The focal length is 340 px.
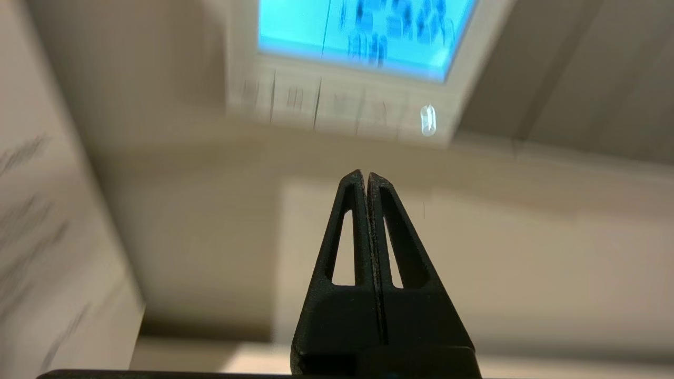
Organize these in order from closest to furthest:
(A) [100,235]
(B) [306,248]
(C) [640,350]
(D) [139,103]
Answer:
(D) [139,103] → (A) [100,235] → (B) [306,248] → (C) [640,350]

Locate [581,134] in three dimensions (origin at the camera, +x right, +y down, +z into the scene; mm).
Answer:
(99, -24, 138)

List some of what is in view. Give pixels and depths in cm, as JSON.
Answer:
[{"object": "buttons", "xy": [326, 102], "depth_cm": 12.5}, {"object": "lit screen", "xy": [358, 37], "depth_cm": 11.2}]

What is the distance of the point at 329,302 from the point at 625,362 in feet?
1.252

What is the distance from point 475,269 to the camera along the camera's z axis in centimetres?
22.3

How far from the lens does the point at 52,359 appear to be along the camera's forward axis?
15.4 centimetres

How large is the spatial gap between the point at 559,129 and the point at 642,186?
86 mm

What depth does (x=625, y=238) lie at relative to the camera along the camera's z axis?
20.6 centimetres

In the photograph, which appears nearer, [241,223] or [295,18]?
[295,18]

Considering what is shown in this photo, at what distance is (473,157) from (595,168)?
65mm

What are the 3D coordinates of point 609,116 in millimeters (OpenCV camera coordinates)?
(107, -31, 134)

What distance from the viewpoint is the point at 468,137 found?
0.139 meters

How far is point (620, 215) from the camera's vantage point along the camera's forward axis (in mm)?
193

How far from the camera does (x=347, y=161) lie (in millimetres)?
164

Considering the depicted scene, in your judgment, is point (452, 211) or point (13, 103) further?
point (452, 211)

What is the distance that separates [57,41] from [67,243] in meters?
0.083

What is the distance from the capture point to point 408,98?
12.5cm

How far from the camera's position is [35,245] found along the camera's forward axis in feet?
0.435
